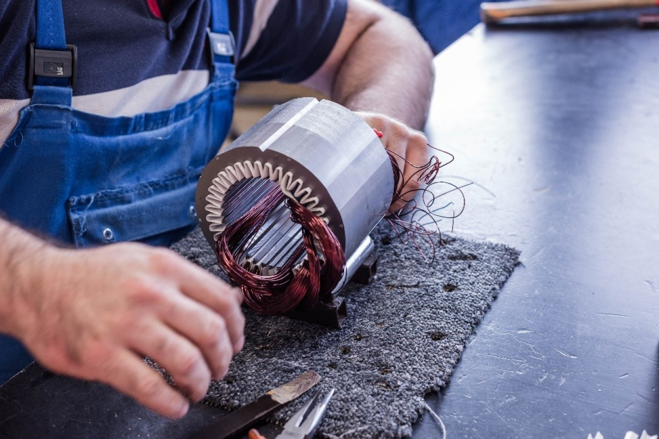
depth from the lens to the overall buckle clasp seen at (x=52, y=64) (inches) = 40.1
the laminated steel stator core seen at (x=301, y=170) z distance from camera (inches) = 33.6
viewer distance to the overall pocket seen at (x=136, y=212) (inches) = 44.9
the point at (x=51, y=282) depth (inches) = 29.9
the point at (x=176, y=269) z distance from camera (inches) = 29.8
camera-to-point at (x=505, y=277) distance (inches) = 38.5
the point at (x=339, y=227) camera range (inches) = 34.4
